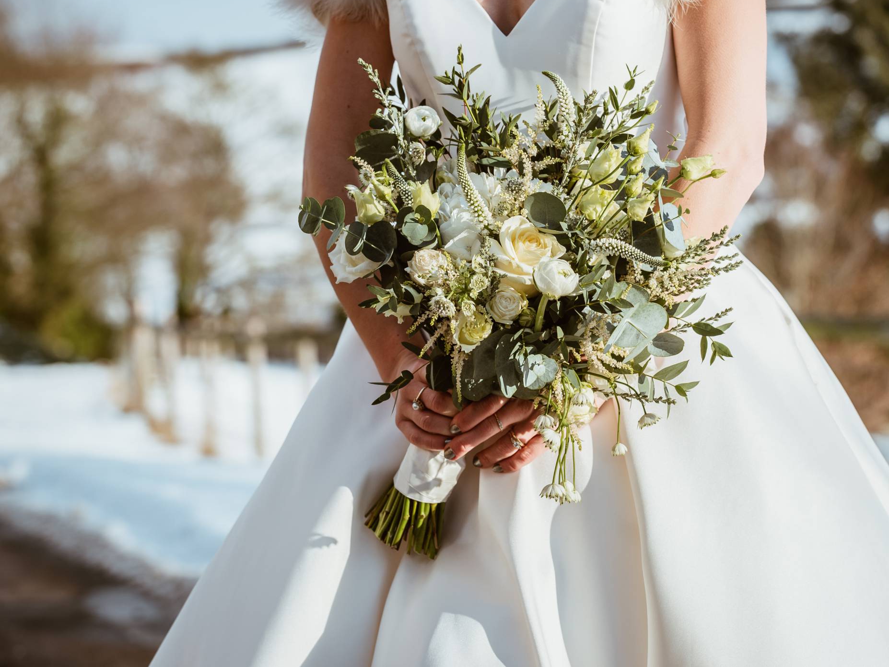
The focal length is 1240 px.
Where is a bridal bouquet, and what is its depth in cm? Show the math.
Pixel: (522, 267)
Opposite edges: (435, 556), (544, 75)
Size in the image = sqrt((544 - 435)^2 + (556 - 75)^2) = 493 px
Actual size ≈ 45.0 cm
Depth = focal length * actual size / size in the image = 1240 * 45.0 / 493 = 113.2 cm
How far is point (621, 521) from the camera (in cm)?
122.5
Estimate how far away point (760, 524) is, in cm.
118.2
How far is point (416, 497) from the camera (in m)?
1.238
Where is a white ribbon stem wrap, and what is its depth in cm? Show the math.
Pixel: (427, 475)
Opposite edges: (395, 477), (462, 470)
Size in the image = sqrt((462 - 395)^2 + (477 - 470)^2) = 67 px
Actual size ≈ 6.8 cm
Depth = focal length * actual size / size in the image = 1240 * 6.8 / 67 = 125.9 cm
